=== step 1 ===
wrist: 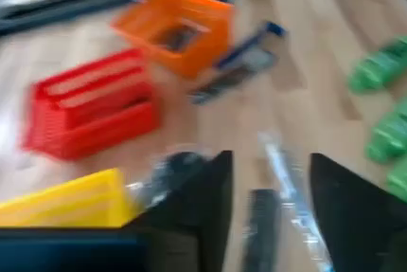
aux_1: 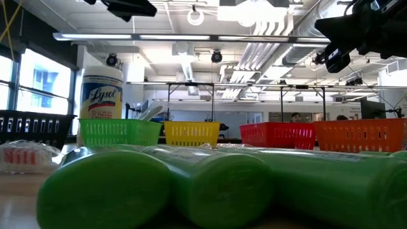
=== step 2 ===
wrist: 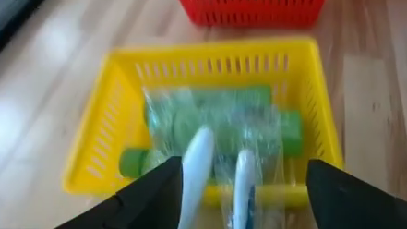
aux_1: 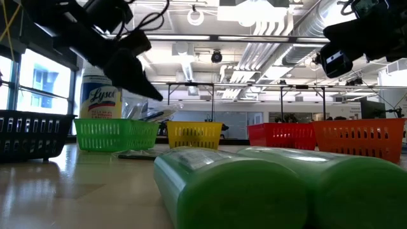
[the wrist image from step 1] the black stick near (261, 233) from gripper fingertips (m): 0.210
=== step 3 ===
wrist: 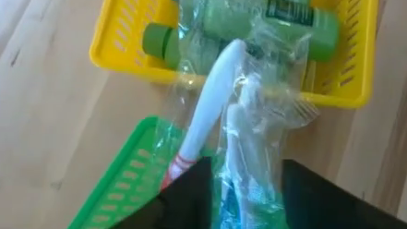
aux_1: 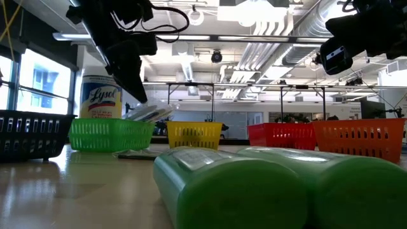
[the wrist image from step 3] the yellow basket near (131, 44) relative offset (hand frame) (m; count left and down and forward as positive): (+0.068, -0.039, +0.101)
